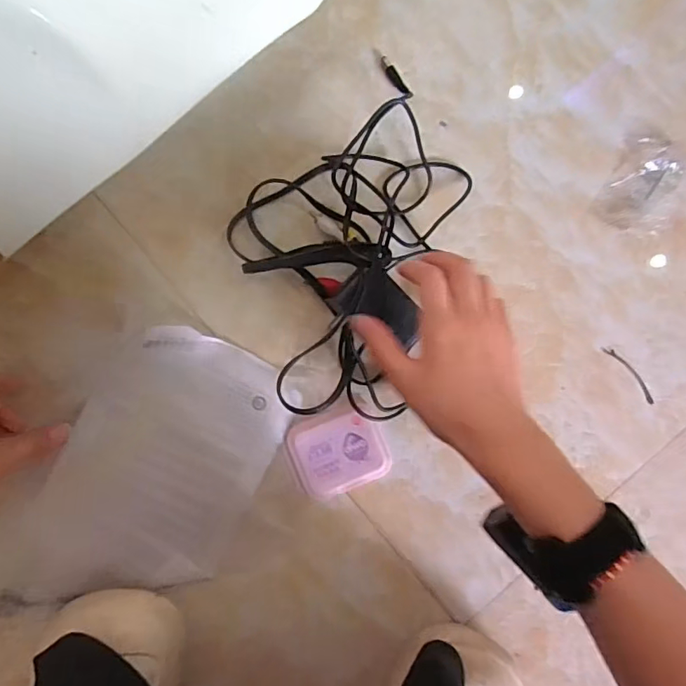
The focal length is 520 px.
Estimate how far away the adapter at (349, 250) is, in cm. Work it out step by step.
Opposite edges: (392, 63), (289, 413)
Actual size ≈ 28.5 cm
Size in pixels = √((392 - 289)² + (413 - 63)²) = 365 px
Distance = focal length × actual size / size in pixels = 520 × 28.5 / 365 = 40.6 cm
